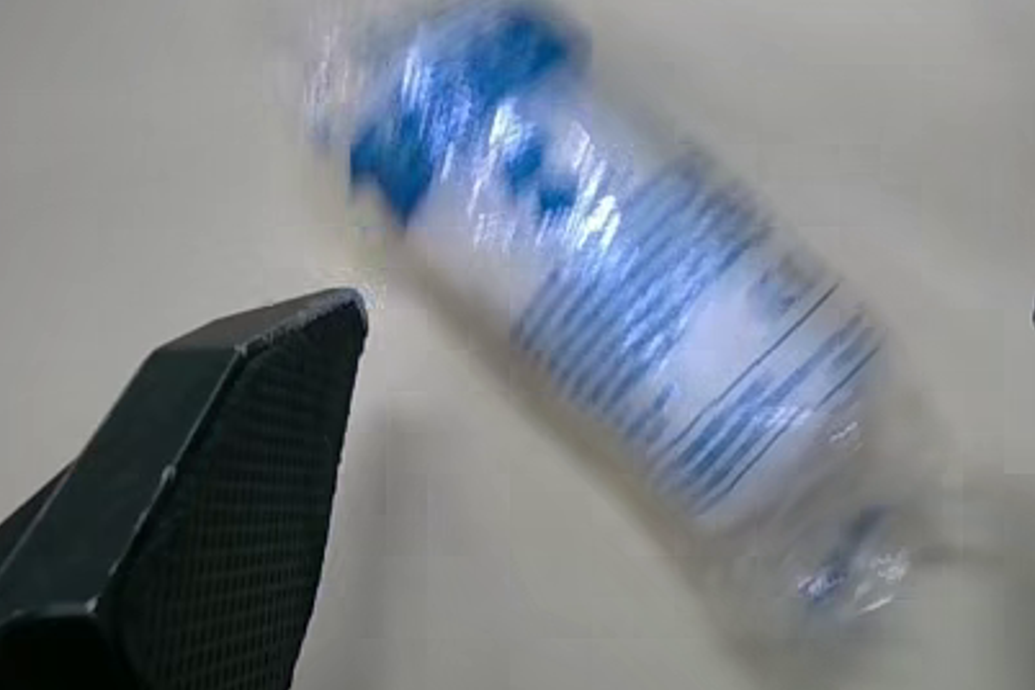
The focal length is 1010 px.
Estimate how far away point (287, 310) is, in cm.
9.2
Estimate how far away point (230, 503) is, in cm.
6.9
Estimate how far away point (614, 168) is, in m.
0.12
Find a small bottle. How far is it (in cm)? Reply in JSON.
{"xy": [629, 269], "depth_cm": 11.4}
